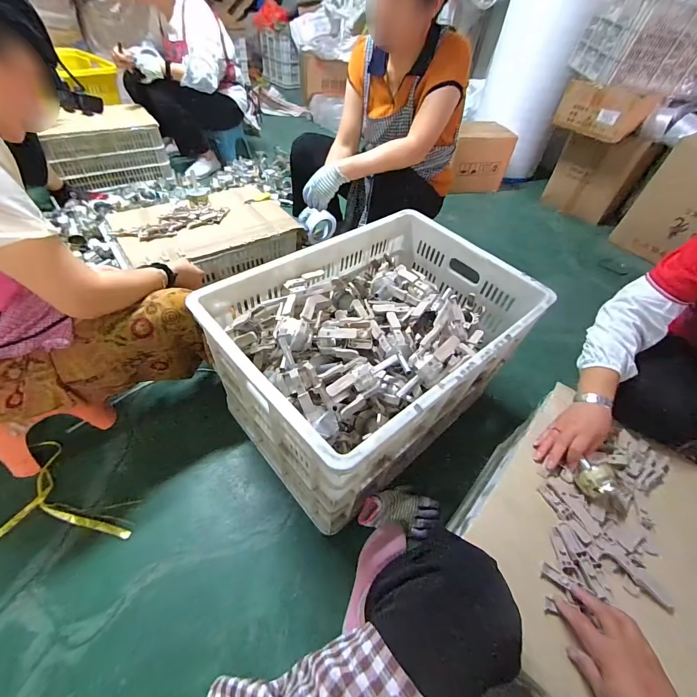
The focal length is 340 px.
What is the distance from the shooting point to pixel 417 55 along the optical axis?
983mm

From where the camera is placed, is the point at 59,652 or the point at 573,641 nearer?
the point at 573,641

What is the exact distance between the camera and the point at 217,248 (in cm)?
99.9

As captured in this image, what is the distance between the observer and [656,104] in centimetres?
159.7

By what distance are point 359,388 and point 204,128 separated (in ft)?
6.613

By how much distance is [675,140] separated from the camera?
159.6 centimetres

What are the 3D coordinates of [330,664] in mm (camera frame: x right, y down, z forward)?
(-19, 327, 354)

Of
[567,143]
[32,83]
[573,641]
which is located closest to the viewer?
[573,641]

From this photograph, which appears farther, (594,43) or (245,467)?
(594,43)

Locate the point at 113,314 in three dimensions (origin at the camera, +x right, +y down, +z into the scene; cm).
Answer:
(-47.1, -6.9, 68.4)

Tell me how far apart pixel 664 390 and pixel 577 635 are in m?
0.694

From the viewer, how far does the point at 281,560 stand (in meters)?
0.739

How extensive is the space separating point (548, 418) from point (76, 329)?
946 millimetres

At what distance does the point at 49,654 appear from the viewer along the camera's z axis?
618mm

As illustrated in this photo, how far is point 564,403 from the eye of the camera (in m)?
0.684

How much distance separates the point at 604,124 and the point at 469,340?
155.1cm

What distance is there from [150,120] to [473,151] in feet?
6.002

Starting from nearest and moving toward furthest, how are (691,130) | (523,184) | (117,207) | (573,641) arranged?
(573,641) < (117,207) < (691,130) < (523,184)

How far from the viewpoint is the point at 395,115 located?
1.080 m

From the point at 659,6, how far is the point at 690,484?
181.1 centimetres

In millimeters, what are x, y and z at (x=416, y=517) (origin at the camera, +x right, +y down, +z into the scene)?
(158, 394, 795)

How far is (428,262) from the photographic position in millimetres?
1019
